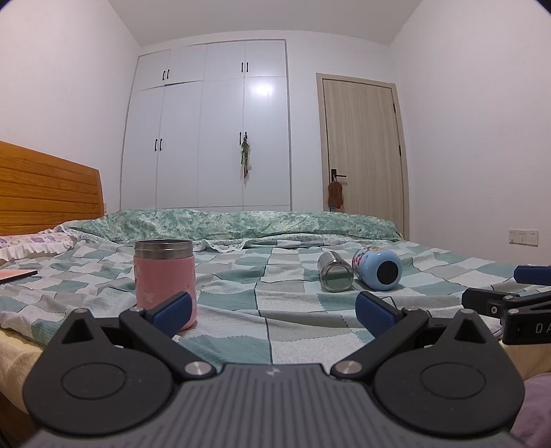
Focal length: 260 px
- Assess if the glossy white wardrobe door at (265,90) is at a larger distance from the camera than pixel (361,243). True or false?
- True.
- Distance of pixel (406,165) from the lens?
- Around 2.41 metres.
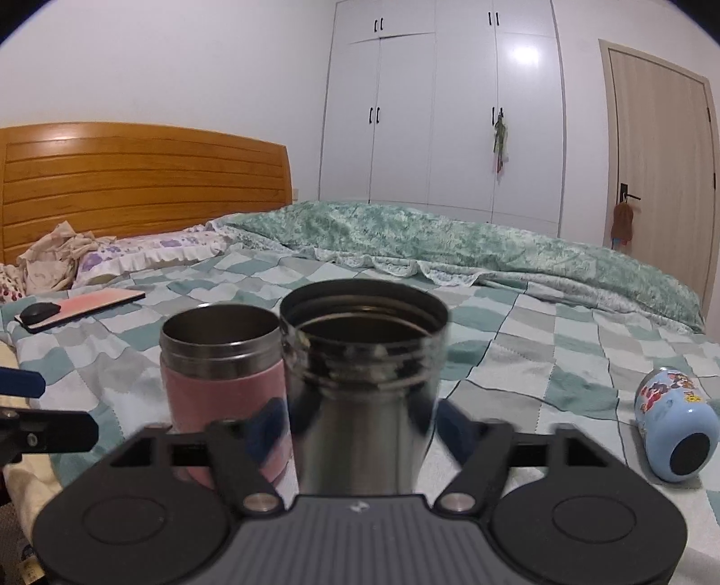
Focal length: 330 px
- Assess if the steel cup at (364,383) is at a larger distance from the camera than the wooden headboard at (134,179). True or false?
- False.
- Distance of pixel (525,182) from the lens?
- Around 1.76 metres.
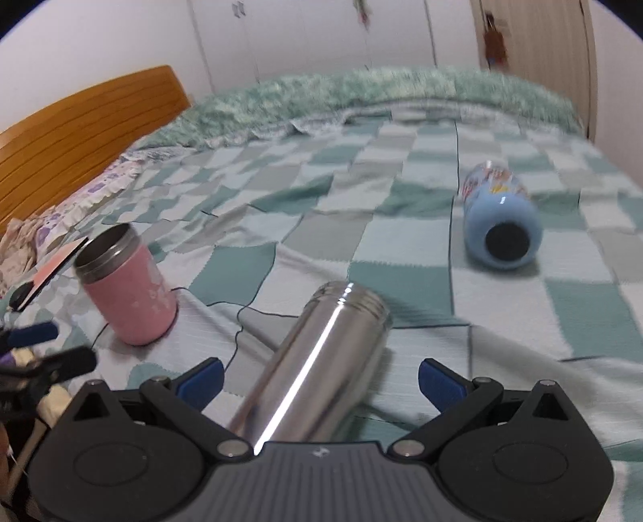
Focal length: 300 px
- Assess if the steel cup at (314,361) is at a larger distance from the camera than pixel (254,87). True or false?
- False.
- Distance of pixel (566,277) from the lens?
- Around 0.23 metres.
